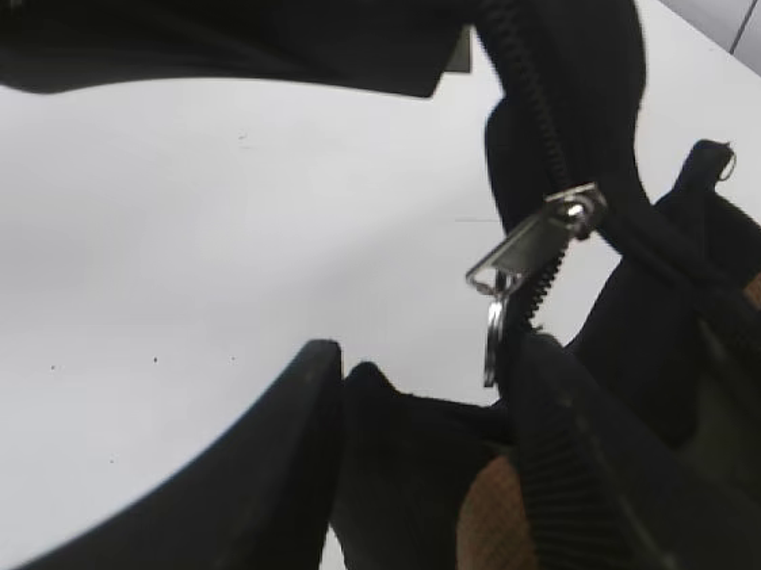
Identify whether the bag seen at 645,509 is left or right of the gripper in the image.
right
